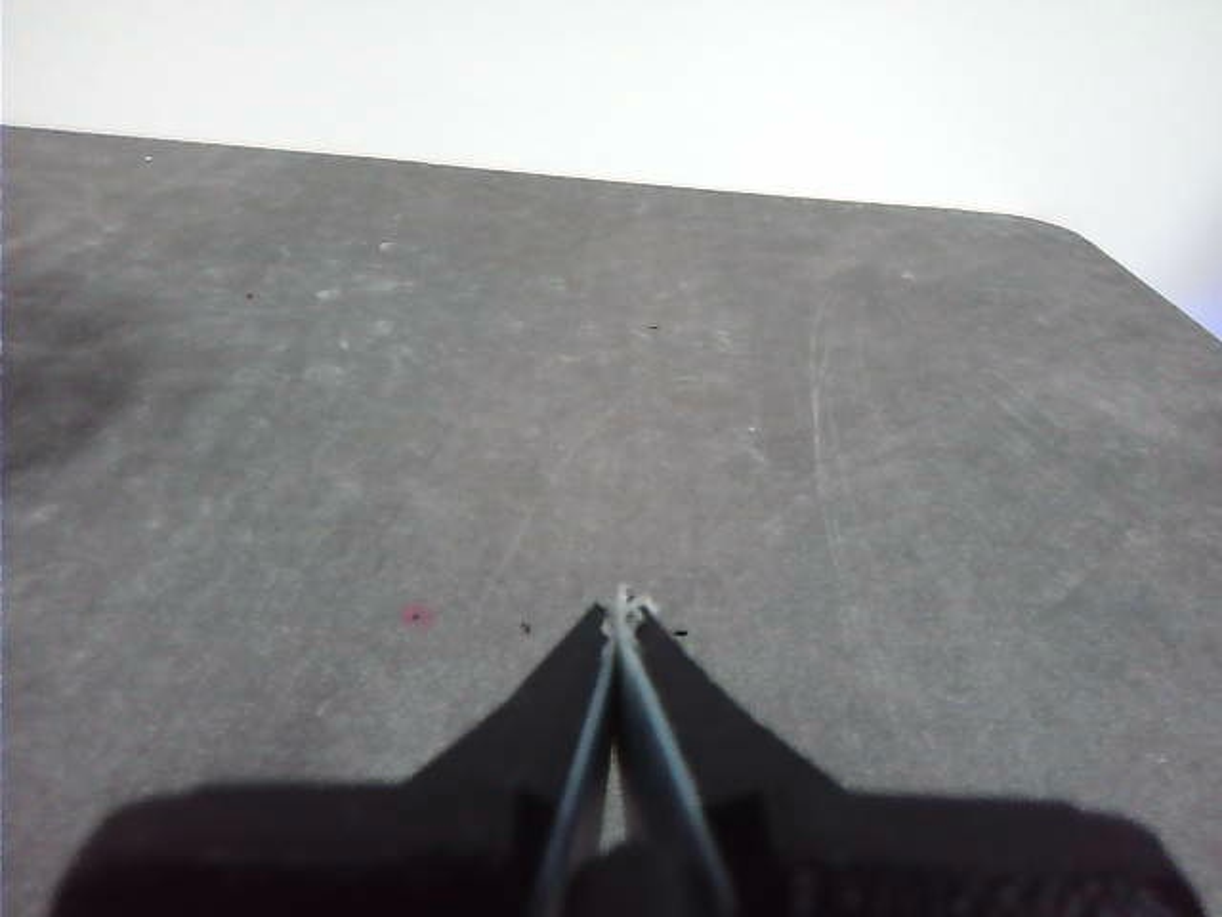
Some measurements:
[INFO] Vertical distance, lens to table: 21 cm
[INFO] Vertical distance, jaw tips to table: 12 cm
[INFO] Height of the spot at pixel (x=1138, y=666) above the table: 0 cm
